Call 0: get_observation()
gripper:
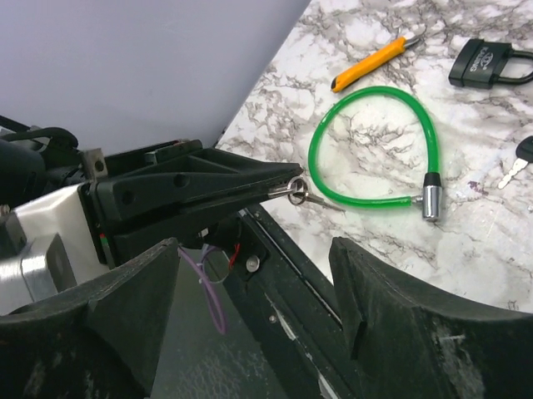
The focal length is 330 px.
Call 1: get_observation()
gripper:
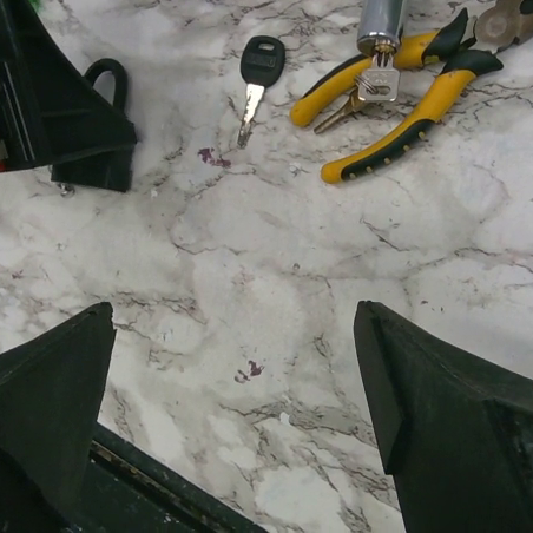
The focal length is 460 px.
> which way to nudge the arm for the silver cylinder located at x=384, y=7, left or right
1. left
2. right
2
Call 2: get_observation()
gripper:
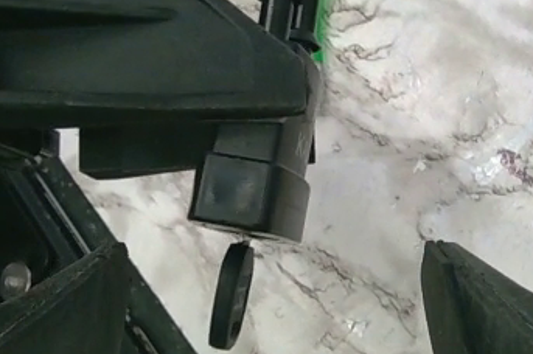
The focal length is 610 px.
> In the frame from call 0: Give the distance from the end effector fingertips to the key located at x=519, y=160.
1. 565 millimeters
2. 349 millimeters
2
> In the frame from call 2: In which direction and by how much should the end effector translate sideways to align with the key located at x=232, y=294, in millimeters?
12 millimeters to the left
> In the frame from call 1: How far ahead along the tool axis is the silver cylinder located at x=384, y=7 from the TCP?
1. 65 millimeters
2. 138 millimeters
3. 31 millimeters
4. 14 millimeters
2
